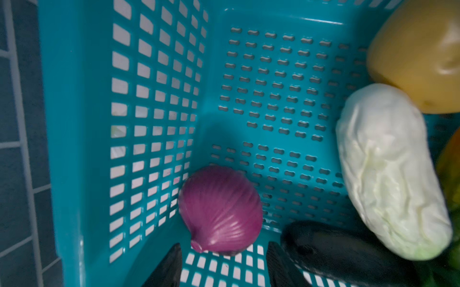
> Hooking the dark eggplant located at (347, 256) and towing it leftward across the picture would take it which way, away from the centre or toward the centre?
Toward the centre
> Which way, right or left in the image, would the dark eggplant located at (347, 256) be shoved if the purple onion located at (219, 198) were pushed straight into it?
Right
